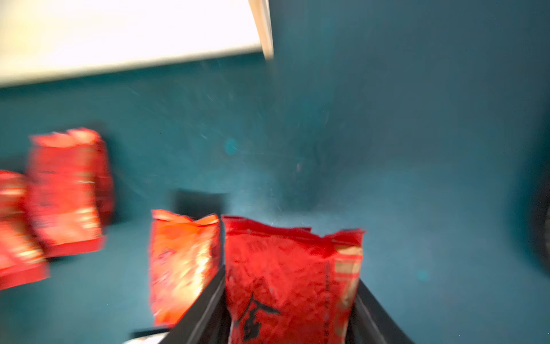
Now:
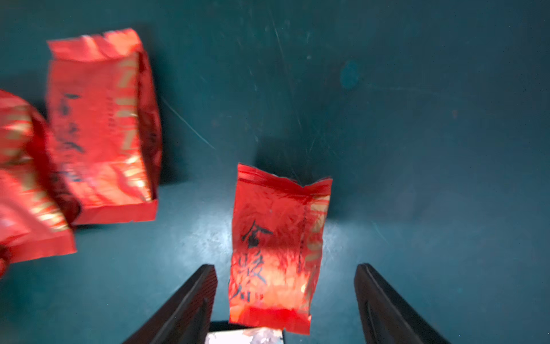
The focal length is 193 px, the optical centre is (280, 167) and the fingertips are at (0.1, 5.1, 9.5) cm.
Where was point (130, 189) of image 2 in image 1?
[84, 230]
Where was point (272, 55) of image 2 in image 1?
[181, 137]
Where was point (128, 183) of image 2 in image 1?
[83, 226]
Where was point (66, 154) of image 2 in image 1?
[42, 209]
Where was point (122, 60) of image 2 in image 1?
[80, 147]
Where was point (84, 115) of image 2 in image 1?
[56, 182]
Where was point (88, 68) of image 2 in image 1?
[58, 152]
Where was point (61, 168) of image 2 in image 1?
[39, 218]
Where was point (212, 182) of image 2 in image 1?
[145, 221]
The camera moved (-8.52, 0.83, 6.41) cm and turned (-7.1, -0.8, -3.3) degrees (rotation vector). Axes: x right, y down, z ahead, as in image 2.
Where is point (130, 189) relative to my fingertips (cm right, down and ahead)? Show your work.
In image 1: (84, 230)
Lens distortion: small
With the camera's turn undone = (84, 230) rotated by (7.1, 0.8, 3.3) degrees = (92, 193)
Shift in x = 92 − 130 = -38 px
Pixels from centre = 92 − 280 = -188 px
Depth = (focal length × move right − pixels from centre × move ahead) / shift = (193 × (-8.52) − (-188) × 6.41) / (-38) = (-1644.36 − (-1205.08)) / (-38) = -439.28 / (-38) = 11.6 cm
Right of the camera = (x − centre x) × depth / focal length = (130 − 280) × 11.6 / 193 = -9.0 cm
Down from the camera = (y − centre y) × depth / focal length = (189 − 167) × 11.6 / 193 = 1.3 cm
From the fingertips = (right, down, depth) − fingertips = (-9.0, 1.3, 11.6) − (0.1, 5.1, 9.5) = (-9.1, -3.8, 2.1) cm
Between the fingers? no
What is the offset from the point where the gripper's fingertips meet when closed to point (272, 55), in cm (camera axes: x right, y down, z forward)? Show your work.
In image 1: (181, 137)
Lens distortion: small
With the camera's turn undone = (181, 137) rotated by (7.1, 0.8, 3.3) degrees = (184, 106)
Shift in x = 184 − 272 = -88 px
Pixels from centre = 184 − 280 = -96 px
Depth = (focal length × move right − pixels from centre × move ahead) / shift = (193 × (-8.52) − (-96) × 6.41) / (-88) = (-1644.36 − (-615.36)) / (-88) = -1029 / (-88) = 11.7 cm
Right of the camera ≈ -0.5 cm
Down from the camera ≈ -6.4 cm
From the fingertips = (right, down, depth) − fingertips = (-0.5, -6.4, 11.7) − (0.1, 5.1, 9.5) = (-0.6, -11.5, 2.2) cm
Between the fingers? no
